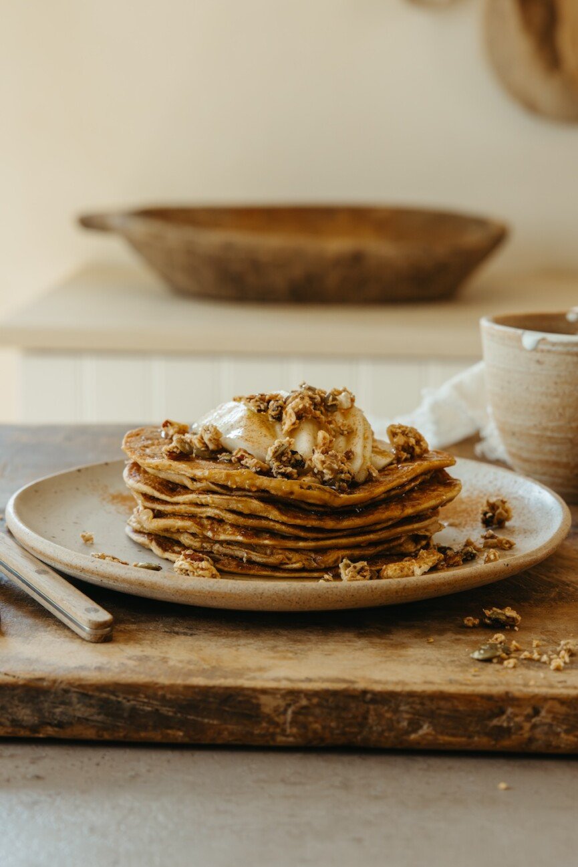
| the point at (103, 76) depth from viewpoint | 6.2 feet |
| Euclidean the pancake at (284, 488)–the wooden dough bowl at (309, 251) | 2.8 feet |
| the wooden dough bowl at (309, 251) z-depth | 5.0 feet |
